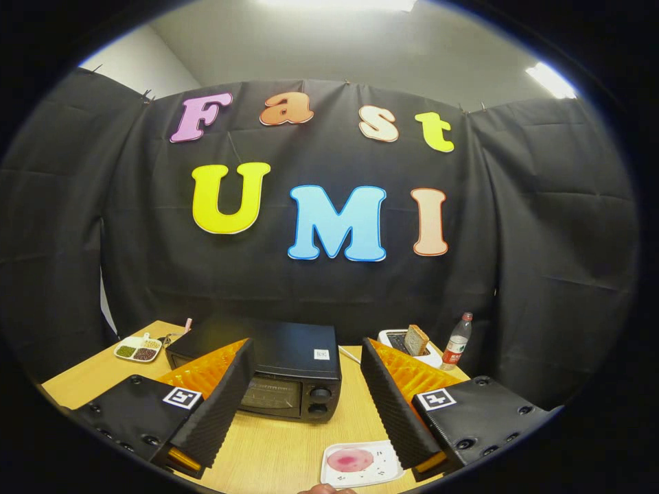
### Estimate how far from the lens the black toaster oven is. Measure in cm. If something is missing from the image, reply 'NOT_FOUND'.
~29.4 cm

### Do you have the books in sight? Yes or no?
no

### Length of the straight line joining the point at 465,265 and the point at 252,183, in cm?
~94.1 cm

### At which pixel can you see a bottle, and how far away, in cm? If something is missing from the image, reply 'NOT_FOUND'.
455,343, 51.9 cm

